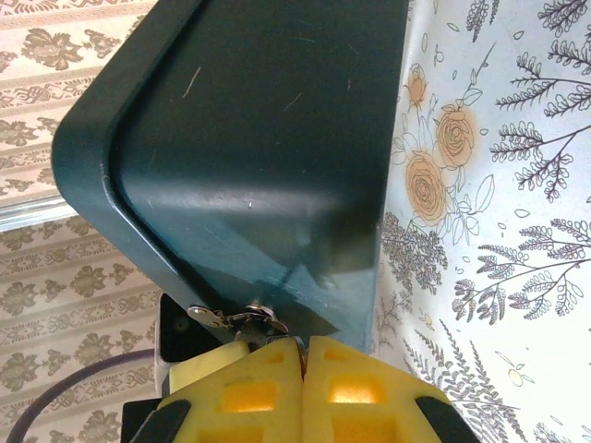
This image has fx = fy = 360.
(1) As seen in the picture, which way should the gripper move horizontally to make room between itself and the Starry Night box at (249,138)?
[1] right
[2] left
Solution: [1]
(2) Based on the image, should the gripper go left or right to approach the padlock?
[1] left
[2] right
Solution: [1]
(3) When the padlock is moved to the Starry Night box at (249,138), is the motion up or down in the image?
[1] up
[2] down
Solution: [1]
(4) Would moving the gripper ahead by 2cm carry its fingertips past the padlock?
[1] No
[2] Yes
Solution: [1]
